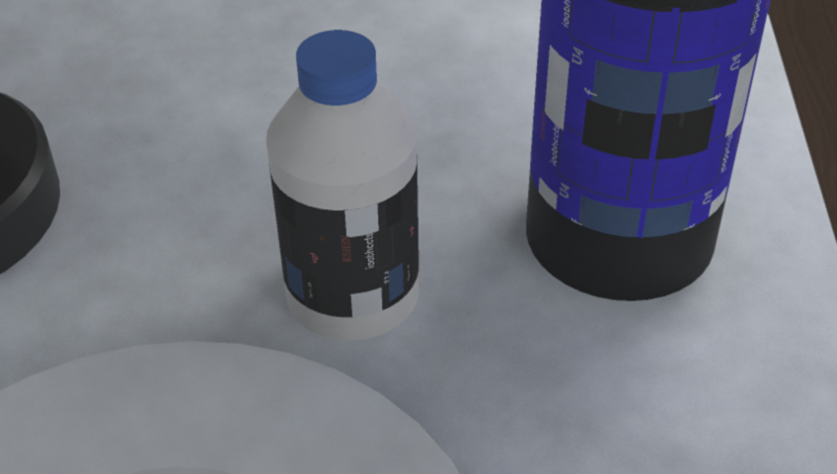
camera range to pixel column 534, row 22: 70.4 cm
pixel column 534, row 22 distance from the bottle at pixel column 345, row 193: 26.5 cm
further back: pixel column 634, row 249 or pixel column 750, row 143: pixel column 750, row 143
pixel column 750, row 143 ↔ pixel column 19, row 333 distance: 36.2 cm
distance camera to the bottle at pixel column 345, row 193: 47.9 cm
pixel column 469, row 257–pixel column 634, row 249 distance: 8.1 cm
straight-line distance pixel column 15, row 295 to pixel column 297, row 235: 14.6 cm
